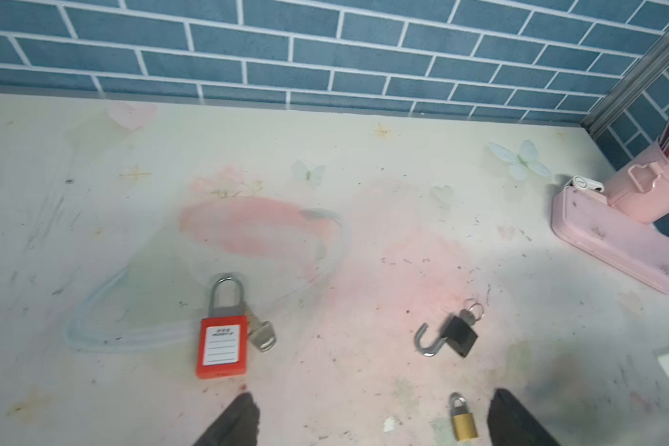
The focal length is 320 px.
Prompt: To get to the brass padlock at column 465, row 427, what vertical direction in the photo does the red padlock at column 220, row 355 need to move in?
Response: Down.

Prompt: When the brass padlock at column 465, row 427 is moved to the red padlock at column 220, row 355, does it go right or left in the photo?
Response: Left.

